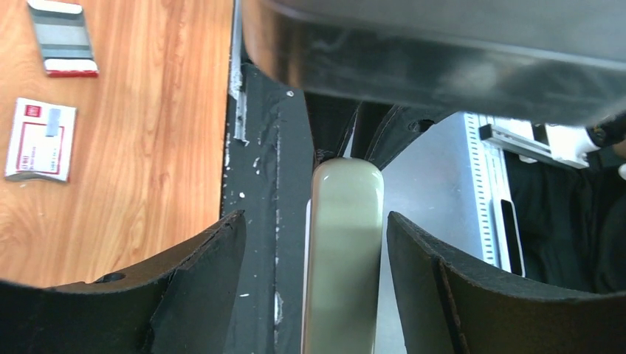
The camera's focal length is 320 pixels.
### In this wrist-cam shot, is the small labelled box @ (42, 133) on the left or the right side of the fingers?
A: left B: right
A: left

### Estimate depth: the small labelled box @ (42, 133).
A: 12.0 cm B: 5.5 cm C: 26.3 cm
C: 26.3 cm

